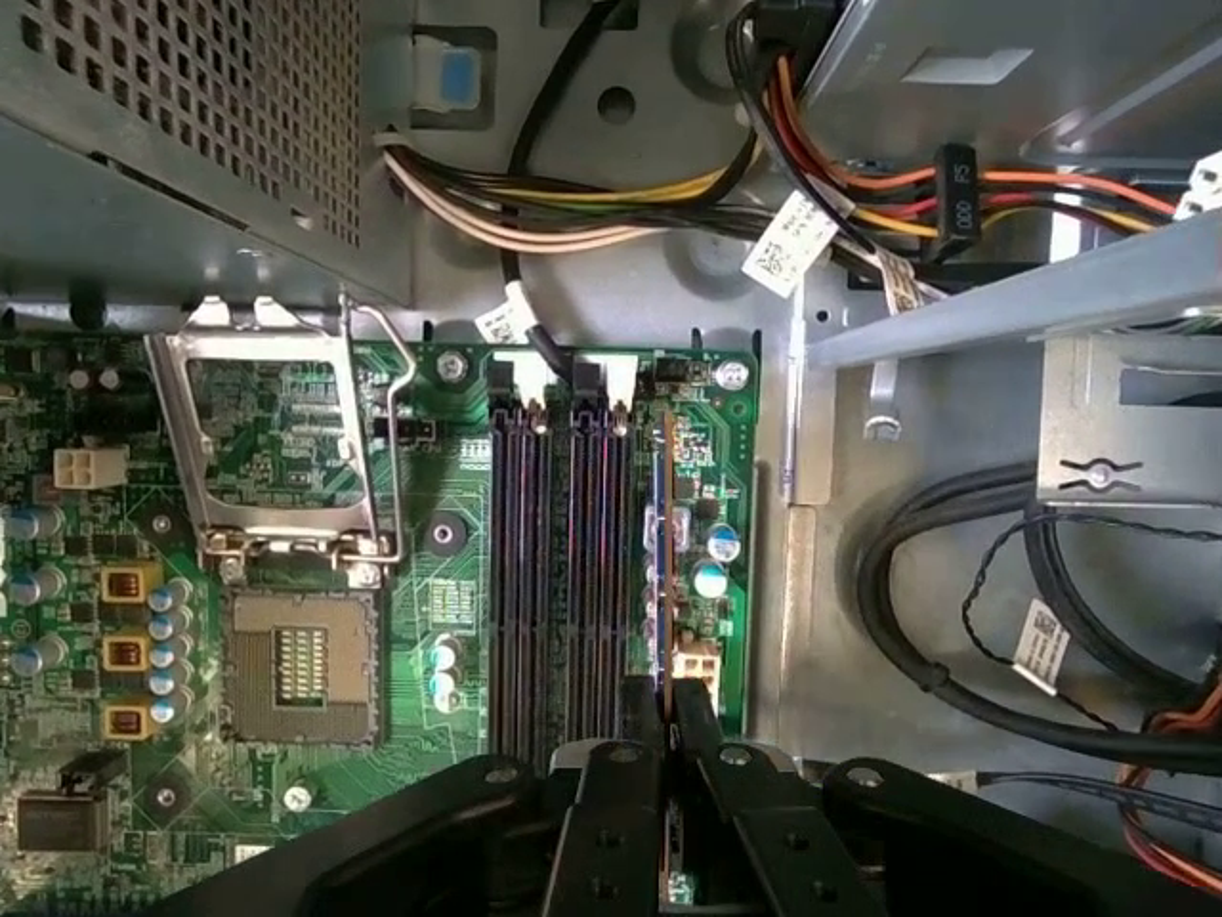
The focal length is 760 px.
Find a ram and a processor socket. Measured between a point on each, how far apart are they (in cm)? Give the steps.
Ram: at (659, 554), depth: about 19.1 cm
Processor socket: at (296, 660), depth: about 19.9 cm
Gap in the image plane: about 10.0 cm
Depth gap = 19.9 - 19.1 = 0.8 cm
Total distance = sqrt(gap in the image plane^2 + depth gap^2) = sqrt(10.0^2 + 0.8^2) = 10.0 cm
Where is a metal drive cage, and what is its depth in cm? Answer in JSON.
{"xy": [1070, 287], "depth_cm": 8.1}
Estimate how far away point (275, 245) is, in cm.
12.3
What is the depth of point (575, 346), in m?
0.199
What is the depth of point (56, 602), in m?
0.198
